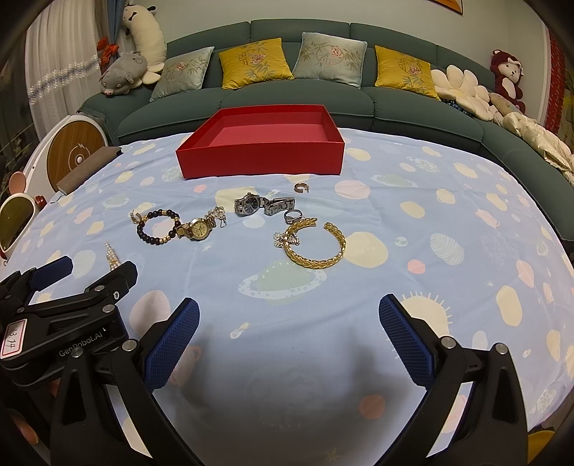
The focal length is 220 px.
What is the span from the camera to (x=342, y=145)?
10.42 inches

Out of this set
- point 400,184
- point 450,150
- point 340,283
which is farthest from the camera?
point 450,150

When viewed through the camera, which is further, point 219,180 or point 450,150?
point 450,150

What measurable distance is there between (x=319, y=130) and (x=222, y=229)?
0.32 meters

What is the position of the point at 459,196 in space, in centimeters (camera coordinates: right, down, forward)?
(27.3, -5.8, 26.9)

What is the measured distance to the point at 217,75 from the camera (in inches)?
43.80

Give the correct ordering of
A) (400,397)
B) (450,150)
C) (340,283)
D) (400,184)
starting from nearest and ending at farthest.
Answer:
(400,397) < (340,283) < (400,184) < (450,150)

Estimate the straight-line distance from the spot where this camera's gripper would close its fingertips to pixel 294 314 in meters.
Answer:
0.04

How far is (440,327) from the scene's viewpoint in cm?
13.9

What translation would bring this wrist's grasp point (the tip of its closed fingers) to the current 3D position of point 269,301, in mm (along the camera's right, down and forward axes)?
(-15, 18, 41)

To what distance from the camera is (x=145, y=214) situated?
251 millimetres

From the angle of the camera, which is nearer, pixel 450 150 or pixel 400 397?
pixel 400 397

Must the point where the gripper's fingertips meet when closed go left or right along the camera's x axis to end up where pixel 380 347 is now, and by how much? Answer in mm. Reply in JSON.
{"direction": "right", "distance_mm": 68}

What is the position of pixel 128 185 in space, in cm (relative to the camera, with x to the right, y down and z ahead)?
(-28.5, -8.5, 31.6)

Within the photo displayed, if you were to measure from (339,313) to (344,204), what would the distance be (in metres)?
0.14

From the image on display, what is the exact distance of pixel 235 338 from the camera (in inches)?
5.77

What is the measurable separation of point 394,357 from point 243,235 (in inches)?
6.97

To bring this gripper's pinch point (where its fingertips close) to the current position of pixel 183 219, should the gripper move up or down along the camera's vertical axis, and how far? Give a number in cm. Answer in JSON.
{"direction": "up", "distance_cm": 5.3}

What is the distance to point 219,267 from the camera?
0.19 meters

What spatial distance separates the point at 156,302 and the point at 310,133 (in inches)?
15.85

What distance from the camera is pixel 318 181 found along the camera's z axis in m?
0.29

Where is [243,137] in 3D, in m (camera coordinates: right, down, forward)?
(-0.089, -0.193, 0.413)

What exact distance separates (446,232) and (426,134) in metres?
0.89

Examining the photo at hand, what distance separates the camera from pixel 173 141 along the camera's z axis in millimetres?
443

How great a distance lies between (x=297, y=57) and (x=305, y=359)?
1.51 metres

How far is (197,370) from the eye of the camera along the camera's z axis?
0.415ft

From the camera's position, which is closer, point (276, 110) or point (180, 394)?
point (180, 394)
